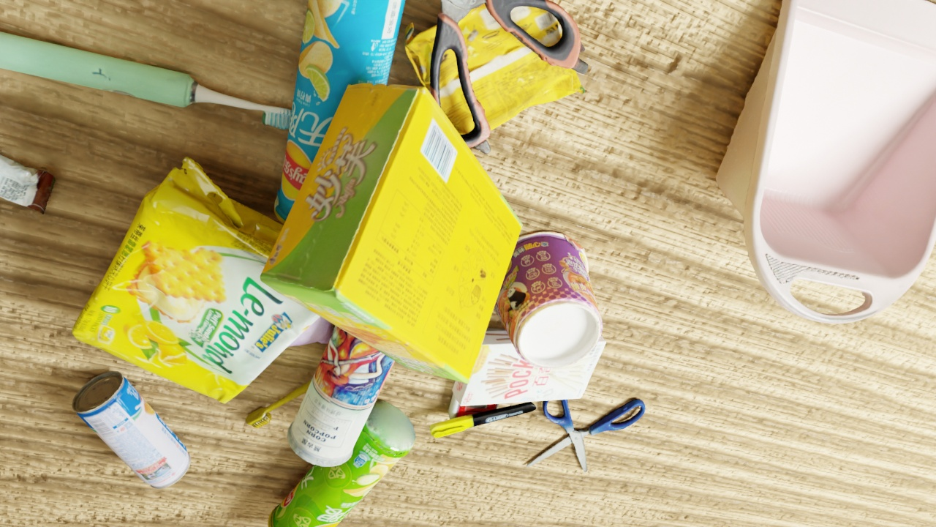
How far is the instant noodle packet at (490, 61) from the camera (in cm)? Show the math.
Endpoints: (416, 76), (561, 25)
True size ≈ 12.3 cm
Apparent size = √((561 − 416)² + (76 − 25)²) = 154 px
Focal length ≈ 670 px
Distance from the camera = focal length × true size ÷ apparent size = 670 × 12.3 ÷ 154 = 53.5 cm
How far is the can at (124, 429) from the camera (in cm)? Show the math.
Endpoints: (88, 381), (177, 481)
True size ≈ 13.9 cm
Apparent size = √((177 − 88)² + (481 − 381)²) = 134 px
Distance from the camera = focal length × true size ÷ apparent size = 670 × 13.9 ÷ 134 = 69.5 cm
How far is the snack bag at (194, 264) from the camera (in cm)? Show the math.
Endpoints: (198, 163), (96, 347)
True size ≈ 18.0 cm
Apparent size = √((198 − 96)² + (347 − 163)²) = 210 px
Distance from the camera = focal length × true size ÷ apparent size = 670 × 18.0 ÷ 210 = 57.4 cm
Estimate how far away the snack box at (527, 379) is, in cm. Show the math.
Endpoints: (453, 384), (592, 372)
True size ≈ 15.1 cm
Apparent size = √((592 − 453)² + (384 − 372)²) = 140 px
Distance from the camera = focal length × true size ÷ apparent size = 670 × 15.1 ÷ 140 = 72.3 cm
